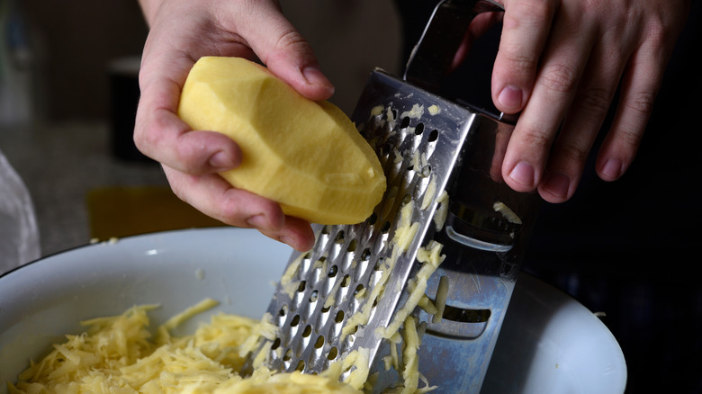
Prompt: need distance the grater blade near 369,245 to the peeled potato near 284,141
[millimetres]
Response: 83 mm

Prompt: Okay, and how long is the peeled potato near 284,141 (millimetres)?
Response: 103 mm

